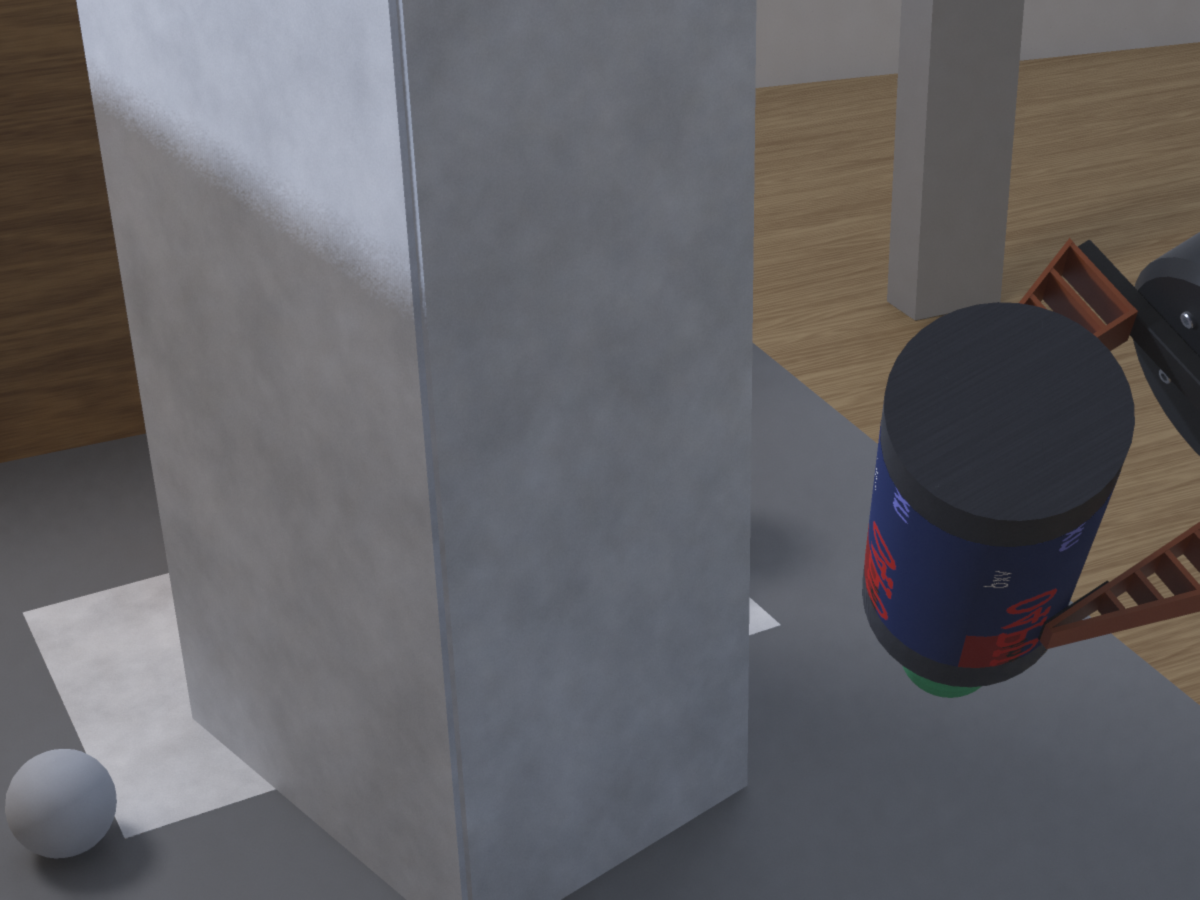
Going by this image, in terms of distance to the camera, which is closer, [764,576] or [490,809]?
[490,809]

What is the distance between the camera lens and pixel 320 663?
0.924m

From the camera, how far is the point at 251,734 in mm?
1023

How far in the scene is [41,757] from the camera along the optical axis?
0.963 metres

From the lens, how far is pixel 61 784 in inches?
37.36

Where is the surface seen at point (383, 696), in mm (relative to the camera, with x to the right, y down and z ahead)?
(-104, 118, 883)

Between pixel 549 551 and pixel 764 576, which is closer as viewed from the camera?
pixel 549 551

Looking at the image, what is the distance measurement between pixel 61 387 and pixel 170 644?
1.230ft

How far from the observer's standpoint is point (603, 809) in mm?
935

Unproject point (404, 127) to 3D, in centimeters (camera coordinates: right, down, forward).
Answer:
(-7.6, -12.5, 71.2)

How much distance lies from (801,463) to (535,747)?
0.510 meters

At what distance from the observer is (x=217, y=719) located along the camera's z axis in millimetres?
1054

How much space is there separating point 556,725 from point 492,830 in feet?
0.192

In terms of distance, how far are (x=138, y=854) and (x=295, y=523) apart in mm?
221

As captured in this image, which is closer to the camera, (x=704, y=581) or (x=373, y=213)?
(x=373, y=213)

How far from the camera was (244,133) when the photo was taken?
80.4cm

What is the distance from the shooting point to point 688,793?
0.979m
